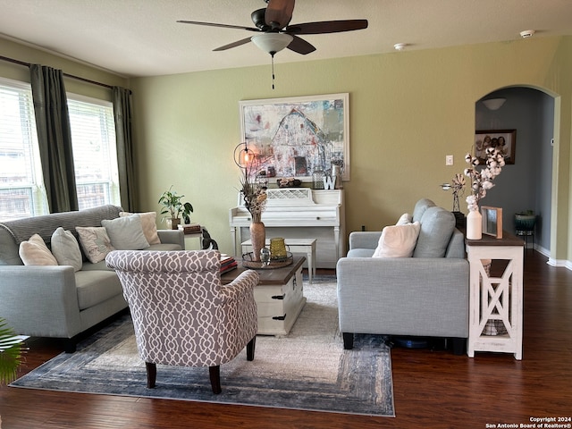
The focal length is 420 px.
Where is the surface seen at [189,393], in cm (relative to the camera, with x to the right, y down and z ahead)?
(-54, 101, 239)

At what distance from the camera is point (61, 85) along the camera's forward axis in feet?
14.8

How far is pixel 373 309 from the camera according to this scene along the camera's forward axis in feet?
9.12

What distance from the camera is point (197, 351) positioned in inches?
90.5

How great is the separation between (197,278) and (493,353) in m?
2.01

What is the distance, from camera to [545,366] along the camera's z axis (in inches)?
101

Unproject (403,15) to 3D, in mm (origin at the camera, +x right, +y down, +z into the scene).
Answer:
(1031, -1744, 3707)

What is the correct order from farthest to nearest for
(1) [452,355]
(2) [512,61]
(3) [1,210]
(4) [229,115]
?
(4) [229,115] → (2) [512,61] → (3) [1,210] → (1) [452,355]

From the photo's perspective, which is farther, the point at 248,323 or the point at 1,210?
the point at 1,210

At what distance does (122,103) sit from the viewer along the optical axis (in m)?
5.63

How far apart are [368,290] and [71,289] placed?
207 centimetres

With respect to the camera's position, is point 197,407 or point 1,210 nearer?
point 197,407

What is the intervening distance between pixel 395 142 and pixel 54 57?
3981 mm

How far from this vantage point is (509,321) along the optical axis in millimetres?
2709

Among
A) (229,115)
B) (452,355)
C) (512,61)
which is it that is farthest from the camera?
(229,115)

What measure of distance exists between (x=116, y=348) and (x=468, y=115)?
439 cm

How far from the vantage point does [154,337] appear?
2344 millimetres

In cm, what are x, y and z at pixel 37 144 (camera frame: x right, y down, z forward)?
(-250, -71, 427)

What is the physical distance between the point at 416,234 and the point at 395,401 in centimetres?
114

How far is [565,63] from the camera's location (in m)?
4.61

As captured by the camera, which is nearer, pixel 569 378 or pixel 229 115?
pixel 569 378

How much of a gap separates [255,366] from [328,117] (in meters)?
3.44

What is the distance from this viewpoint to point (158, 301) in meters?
2.25
